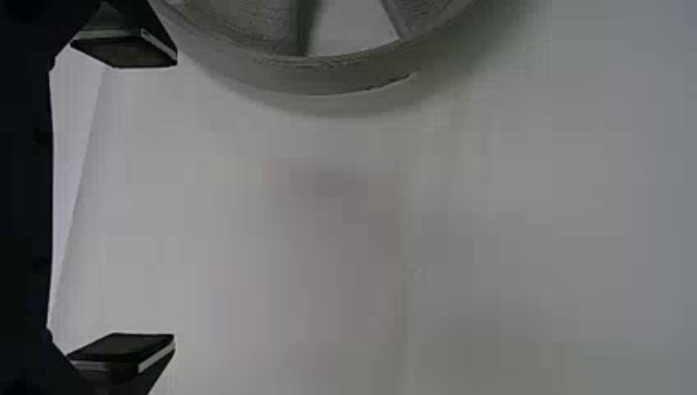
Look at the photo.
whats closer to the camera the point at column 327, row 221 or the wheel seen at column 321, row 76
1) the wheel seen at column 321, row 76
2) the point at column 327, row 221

1

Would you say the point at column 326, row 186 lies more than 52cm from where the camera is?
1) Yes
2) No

2

